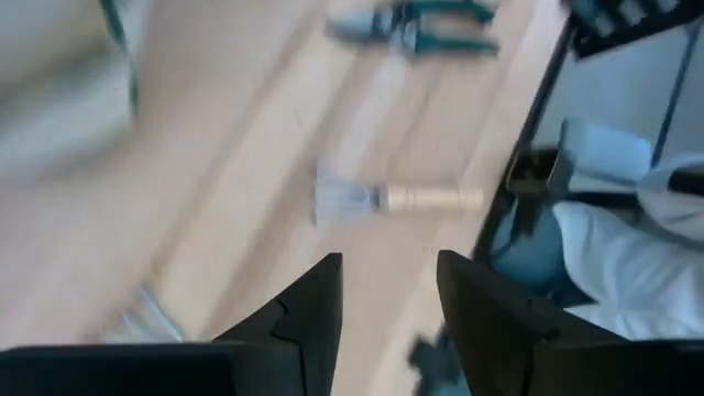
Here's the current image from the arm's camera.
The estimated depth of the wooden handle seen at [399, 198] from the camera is 10.7 inches.
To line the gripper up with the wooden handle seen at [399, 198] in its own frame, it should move 0.9 inches right and 1.4 inches down.
